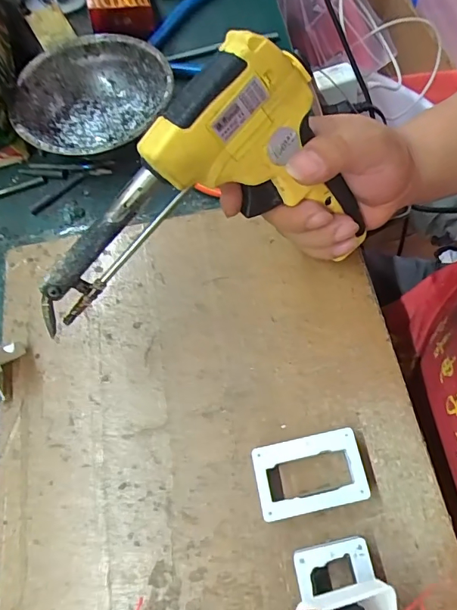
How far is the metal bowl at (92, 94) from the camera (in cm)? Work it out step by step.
Edges: (14, 92), (173, 92)
Actual size ≈ 13.2 cm
Size in the image = 173 − 14 = 159 px
Focal length ≈ 440 px
Distance = focal length × actual size / size in the image = 440 × 13.2 / 159 = 36.5 cm
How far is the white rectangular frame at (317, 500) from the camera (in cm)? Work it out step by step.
Edges: (256, 487), (363, 463)
Actual size ≈ 6.4 cm
Size in the image = √((363 − 256)² + (487 − 463)²) = 110 px
Distance = focal length × actual size / size in the image = 440 × 6.4 / 110 = 25.6 cm
